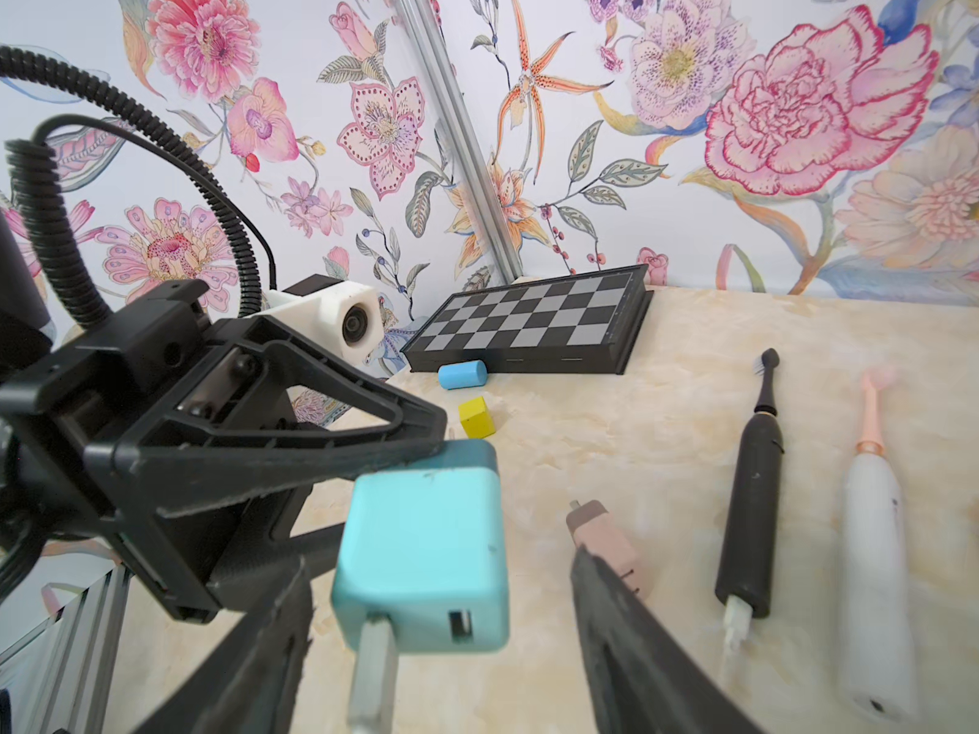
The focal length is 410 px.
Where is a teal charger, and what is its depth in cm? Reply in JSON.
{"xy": [423, 559], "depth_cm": 9.3}
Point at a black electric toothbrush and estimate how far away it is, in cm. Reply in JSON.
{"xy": [749, 533], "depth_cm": 23.9}
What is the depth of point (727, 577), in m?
0.229
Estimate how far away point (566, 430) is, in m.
0.396
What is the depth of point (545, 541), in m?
0.313
